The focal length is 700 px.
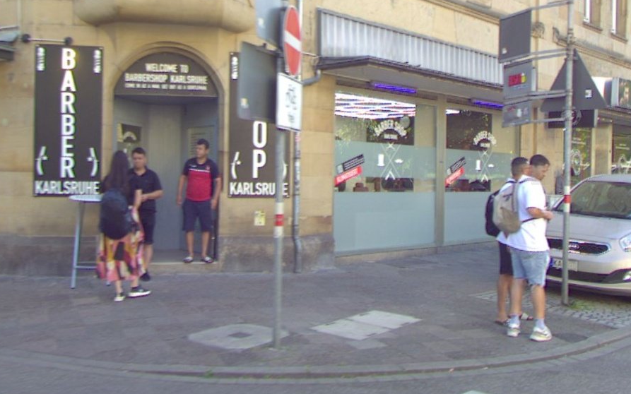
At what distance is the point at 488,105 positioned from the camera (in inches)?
553

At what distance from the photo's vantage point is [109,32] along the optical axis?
944 cm

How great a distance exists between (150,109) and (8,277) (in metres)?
3.42

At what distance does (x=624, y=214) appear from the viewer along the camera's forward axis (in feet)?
30.5

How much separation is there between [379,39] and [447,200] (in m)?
3.37

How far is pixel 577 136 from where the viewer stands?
712 inches

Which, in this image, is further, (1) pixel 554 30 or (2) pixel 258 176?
(1) pixel 554 30

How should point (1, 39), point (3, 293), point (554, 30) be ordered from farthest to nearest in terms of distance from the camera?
1. point (554, 30)
2. point (1, 39)
3. point (3, 293)

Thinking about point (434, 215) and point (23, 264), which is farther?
point (434, 215)

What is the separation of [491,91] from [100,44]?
7.25m

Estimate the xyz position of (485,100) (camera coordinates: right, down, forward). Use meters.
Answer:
(3.32, -1.83, 14.05)

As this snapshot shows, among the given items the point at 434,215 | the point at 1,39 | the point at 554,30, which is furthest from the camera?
the point at 554,30

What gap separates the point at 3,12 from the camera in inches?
370

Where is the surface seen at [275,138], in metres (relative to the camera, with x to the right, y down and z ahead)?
(-0.59, -0.81, 10.02)

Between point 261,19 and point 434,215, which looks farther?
point 434,215

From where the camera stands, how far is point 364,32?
1105 centimetres

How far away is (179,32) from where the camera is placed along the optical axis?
952 centimetres

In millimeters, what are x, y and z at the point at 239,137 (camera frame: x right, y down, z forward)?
(-1103, -816, 9915)

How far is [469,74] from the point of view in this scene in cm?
1332

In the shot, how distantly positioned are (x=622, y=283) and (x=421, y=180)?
16.2 feet

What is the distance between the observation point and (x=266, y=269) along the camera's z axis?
32.8ft

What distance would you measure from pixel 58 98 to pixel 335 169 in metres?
4.17

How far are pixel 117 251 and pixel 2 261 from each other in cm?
248
